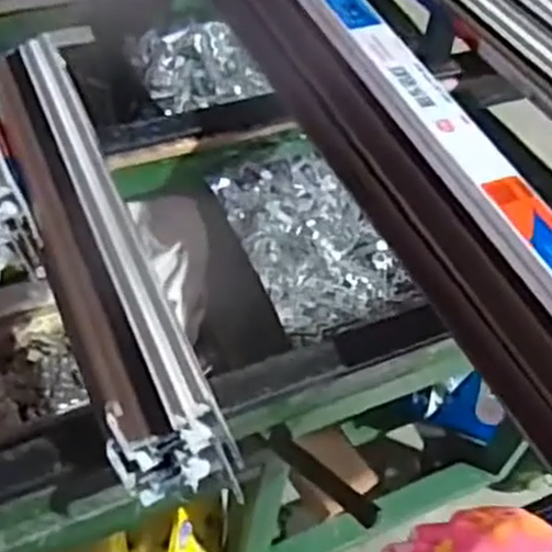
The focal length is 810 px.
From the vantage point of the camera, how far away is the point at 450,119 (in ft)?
2.35

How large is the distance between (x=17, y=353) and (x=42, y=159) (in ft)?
0.70

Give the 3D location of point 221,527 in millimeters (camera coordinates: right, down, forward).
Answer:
(-76, 346, 1104)

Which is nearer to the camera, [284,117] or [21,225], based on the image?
[21,225]

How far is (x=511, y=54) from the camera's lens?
1023 mm

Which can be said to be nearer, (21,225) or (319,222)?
(21,225)

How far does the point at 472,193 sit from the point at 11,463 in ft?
1.40

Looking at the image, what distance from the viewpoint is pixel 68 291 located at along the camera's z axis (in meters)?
0.66

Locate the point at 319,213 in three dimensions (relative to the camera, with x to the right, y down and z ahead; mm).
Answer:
(57, -82, 1058)

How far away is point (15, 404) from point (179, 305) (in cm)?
19.4

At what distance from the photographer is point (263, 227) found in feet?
3.33

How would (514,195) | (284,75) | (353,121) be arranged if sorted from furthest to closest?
1. (284,75)
2. (353,121)
3. (514,195)

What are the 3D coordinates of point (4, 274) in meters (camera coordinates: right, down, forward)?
(-0.247, -0.001, 0.734)

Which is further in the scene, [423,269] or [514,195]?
[423,269]

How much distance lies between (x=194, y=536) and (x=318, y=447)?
0.34 meters

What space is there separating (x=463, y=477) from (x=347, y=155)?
801mm

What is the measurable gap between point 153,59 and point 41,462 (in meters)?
0.72

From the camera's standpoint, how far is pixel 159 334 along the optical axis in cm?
63.8

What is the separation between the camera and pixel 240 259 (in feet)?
2.96

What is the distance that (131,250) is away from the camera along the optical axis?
688mm

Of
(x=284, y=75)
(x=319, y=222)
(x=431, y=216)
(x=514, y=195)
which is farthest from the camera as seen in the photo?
(x=319, y=222)

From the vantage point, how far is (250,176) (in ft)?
3.58

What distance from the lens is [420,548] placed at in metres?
0.37
